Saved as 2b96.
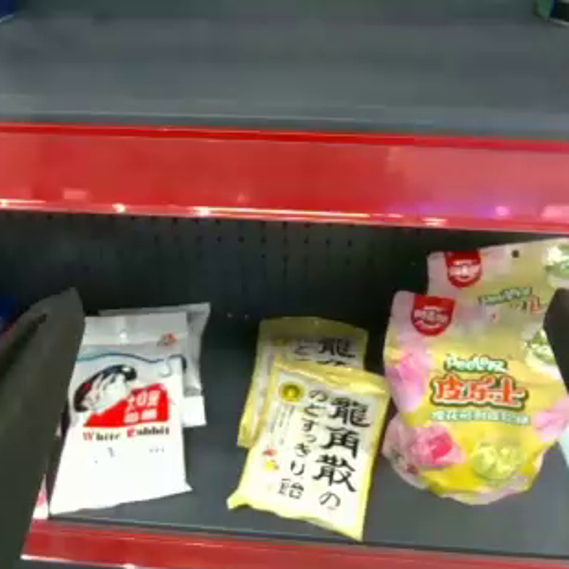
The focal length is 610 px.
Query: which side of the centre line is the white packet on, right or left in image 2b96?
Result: Left.
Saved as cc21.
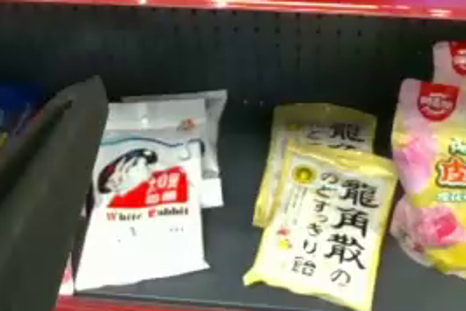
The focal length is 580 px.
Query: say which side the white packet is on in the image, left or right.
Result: Left.
